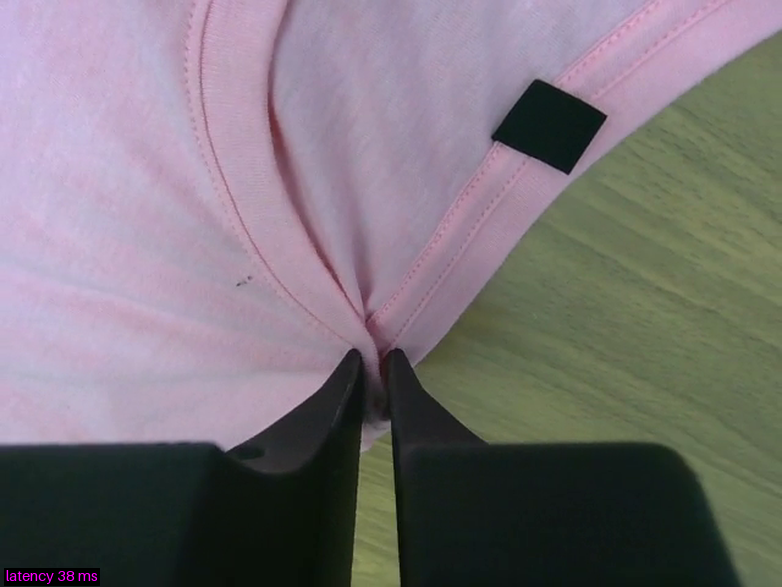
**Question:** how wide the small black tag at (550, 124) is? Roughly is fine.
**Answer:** 2 cm

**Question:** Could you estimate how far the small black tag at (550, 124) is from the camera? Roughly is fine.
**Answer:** 12 cm

